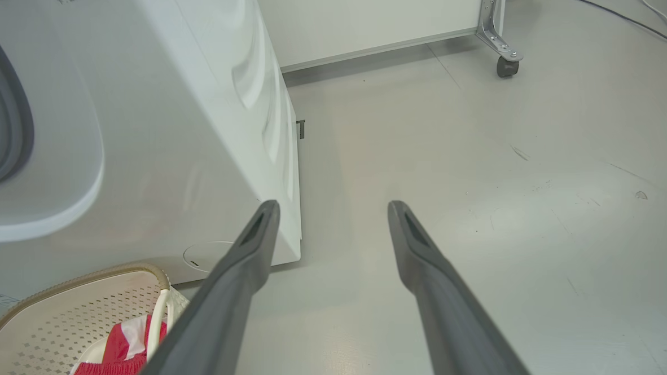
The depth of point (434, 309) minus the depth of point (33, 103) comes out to -15.3 centimetres.
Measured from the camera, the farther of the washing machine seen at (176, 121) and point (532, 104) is point (532, 104).
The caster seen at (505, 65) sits 72.8 centimetres from the camera.
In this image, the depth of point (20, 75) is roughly 21.0 centimetres.
